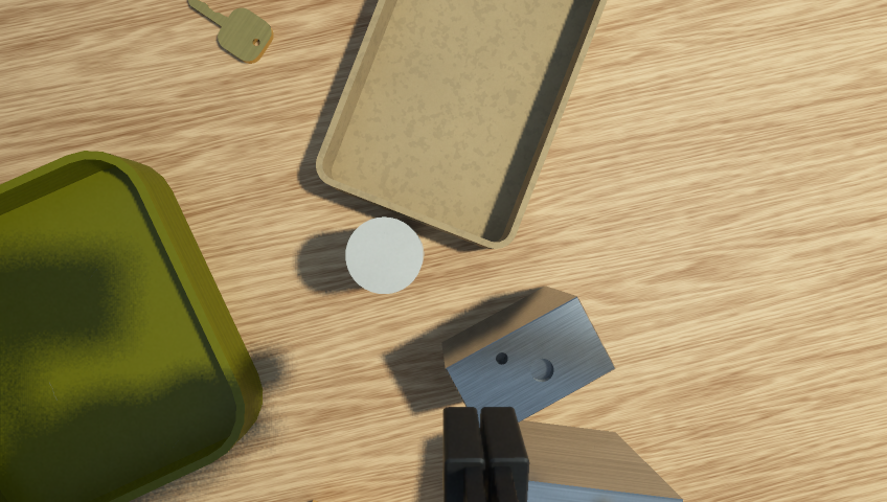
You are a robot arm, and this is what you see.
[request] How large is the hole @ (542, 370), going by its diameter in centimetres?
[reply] About 1.0 cm
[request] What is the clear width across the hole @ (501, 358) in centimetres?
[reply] About 0.5 cm
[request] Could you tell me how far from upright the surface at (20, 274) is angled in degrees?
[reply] About 90°
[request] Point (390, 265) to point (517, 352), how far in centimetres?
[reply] About 6.7 cm
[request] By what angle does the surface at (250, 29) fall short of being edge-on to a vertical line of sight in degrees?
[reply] About 90°
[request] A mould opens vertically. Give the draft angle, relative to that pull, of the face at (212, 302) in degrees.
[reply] About 0°
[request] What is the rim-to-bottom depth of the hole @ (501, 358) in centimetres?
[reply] About 0.7 cm
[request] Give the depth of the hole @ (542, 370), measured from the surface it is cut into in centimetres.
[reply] About 0.4 cm
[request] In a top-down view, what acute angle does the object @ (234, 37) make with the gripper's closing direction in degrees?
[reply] About 34°
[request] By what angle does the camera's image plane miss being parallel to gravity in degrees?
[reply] About 88°
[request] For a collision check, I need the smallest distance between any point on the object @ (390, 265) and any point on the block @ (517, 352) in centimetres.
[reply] About 3.9 cm
